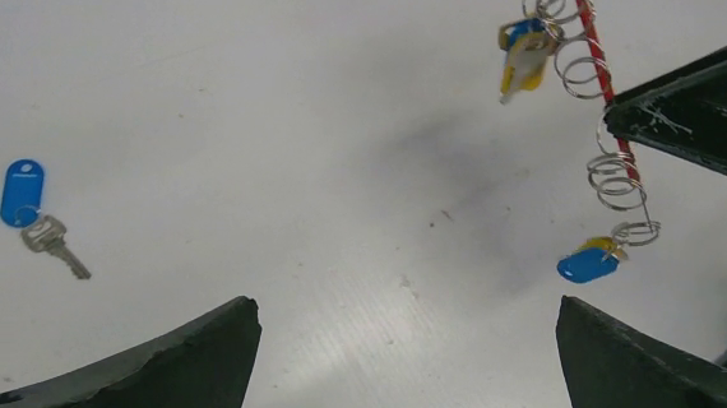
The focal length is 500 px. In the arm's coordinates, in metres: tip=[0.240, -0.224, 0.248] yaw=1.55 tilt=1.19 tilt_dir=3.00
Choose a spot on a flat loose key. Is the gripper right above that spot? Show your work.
Flat loose key: pixel (54, 246)
Spot straight below the gripper: (320, 357)
Gap right in the image ≈ -0.182 m
Gap up in the image ≈ 0.068 m
Image right, in the arm's axes = (cos(yaw), sin(yaw)) = (cos(1.55), sin(1.55)) = (0.021, 1.000)
Image up, in the arm's axes = (-sin(yaw), cos(yaw)) = (-1.000, 0.021)
Move = gap right * image right + gap up * image up = -0.182 * (0.021, 1.000) + 0.068 * (-1.000, 0.021) = (-0.072, -0.181) m
Goal = tip + move = (0.240, -0.224) + (-0.072, -0.181) = (0.168, -0.405) m
Distance to move = sqrt((-0.072)^2 + (-0.181)^2) = 0.195 m
Lined up (within 0.02 m)? 0.195 >= 0.02, so no
